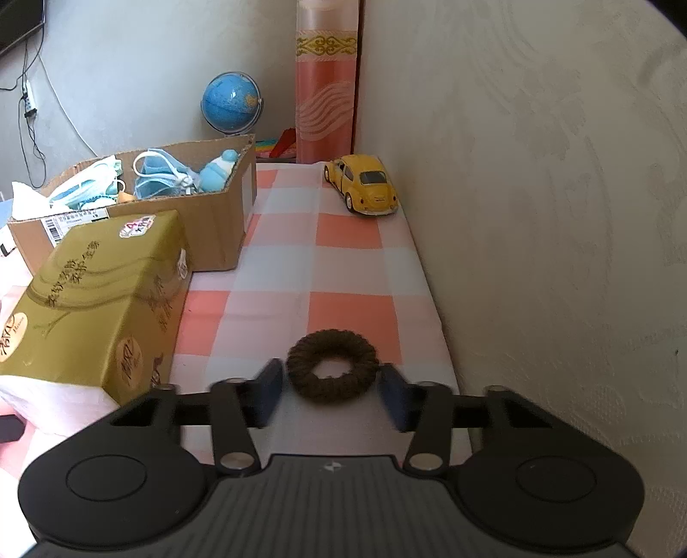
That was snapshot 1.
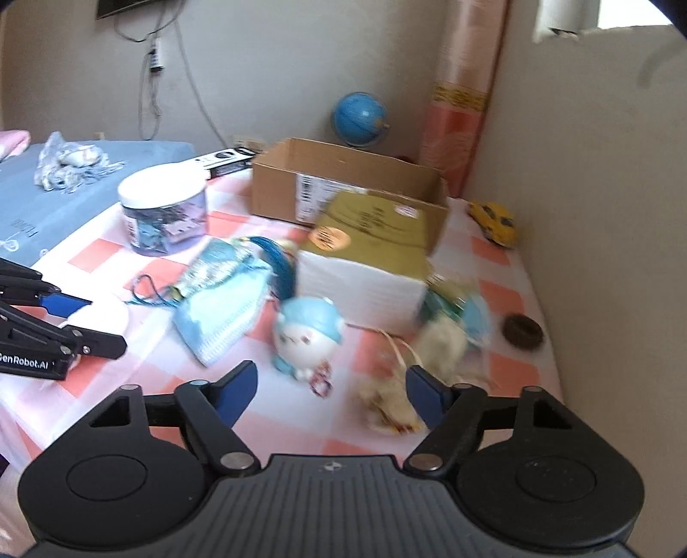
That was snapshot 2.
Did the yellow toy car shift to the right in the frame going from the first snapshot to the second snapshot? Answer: Yes
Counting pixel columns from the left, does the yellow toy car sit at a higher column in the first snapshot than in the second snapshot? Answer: No
